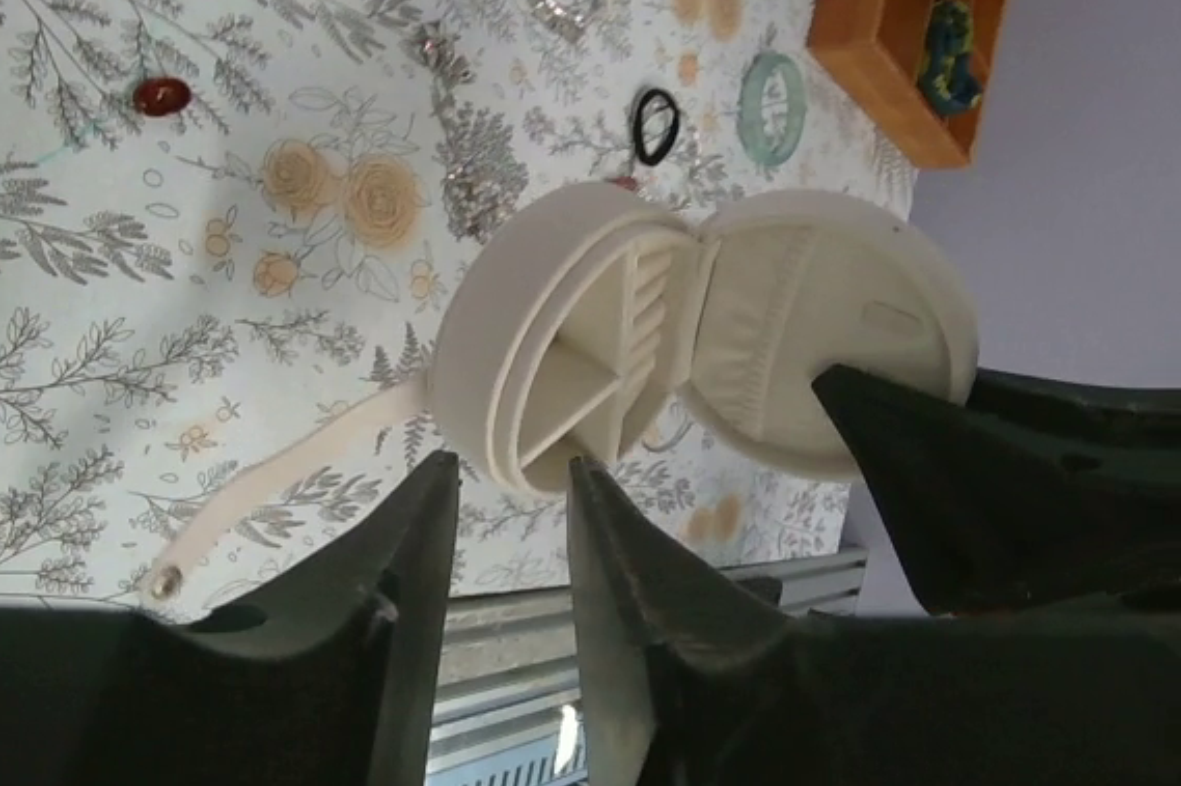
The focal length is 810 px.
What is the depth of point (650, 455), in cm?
52.6
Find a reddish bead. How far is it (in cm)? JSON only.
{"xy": [158, 98], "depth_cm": 26.8}
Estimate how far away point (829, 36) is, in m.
0.573
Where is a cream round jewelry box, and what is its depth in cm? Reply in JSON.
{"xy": [602, 307], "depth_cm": 24.4}
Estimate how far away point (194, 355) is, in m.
0.298
